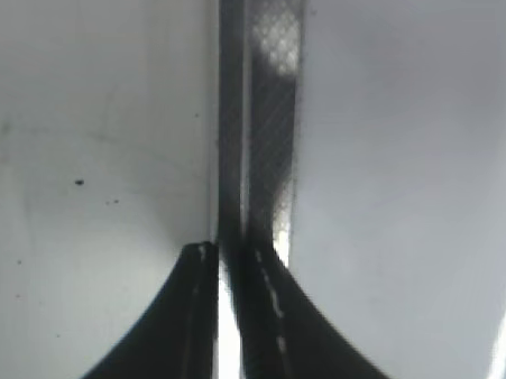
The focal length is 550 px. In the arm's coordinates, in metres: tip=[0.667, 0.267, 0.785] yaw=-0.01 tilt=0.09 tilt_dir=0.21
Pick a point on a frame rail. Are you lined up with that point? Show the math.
Frame rail: at (272, 56)
Where the gripper would land: (215, 259)
Offset right in the image ≈ 0.011 m
Offset up in the image ≈ 0.048 m
Image right, in the arm's axes = (cos(yaw), sin(yaw)) = (cos(-0.01), sin(-0.01)) = (1.000, -0.010)
Image up, in the arm's axes = (-sin(yaw), cos(yaw)) = (0.010, 1.000)
Move = offset right × image right + offset up × image up = 0.011 × (1.000, -0.010) + 0.048 × (0.010, 1.000) = (0.011, 0.048) m
Target = tip + move = (0.667, 0.267) + (0.011, 0.048) = (0.678, 0.315) m
Length of the move = √(0.011² + 0.048²) = 0.049 m
Lined up (within 0.02 m)? 0.049 ≥ 0.02, so no
